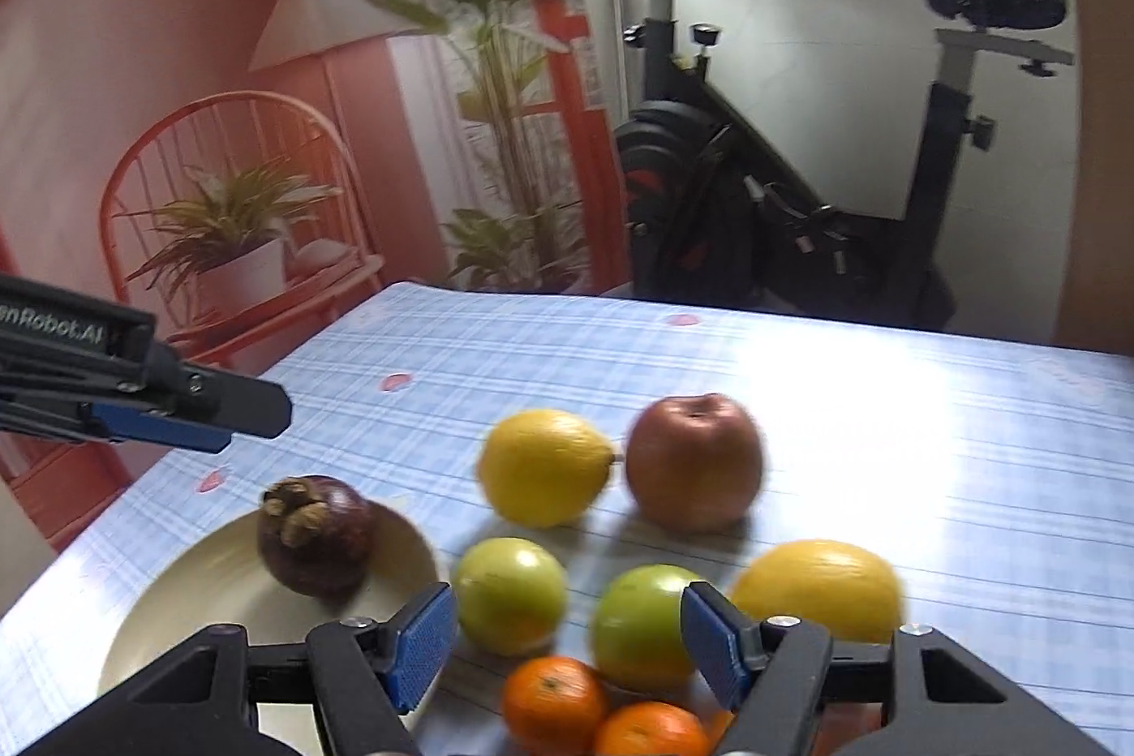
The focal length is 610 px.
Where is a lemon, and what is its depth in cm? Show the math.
Position in the image: (543, 465)
Edge pixels: (503, 517), (580, 417)
Span in pixels = sqrt((580 - 503)**2 + (517 - 417)**2) = 126 px
Real span ~ 5.9 cm
Depth = focal length * real span / span in pixels = 610 * 5.9 / 126 = 28.6 cm
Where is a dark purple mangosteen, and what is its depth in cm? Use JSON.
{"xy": [315, 532], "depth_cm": 24.7}
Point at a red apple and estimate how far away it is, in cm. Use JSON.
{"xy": [693, 463], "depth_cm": 24.7}
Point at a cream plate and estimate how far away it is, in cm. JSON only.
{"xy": [188, 607], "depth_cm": 27.7}
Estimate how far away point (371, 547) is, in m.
0.270
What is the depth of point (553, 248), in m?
1.097
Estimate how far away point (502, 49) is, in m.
0.869
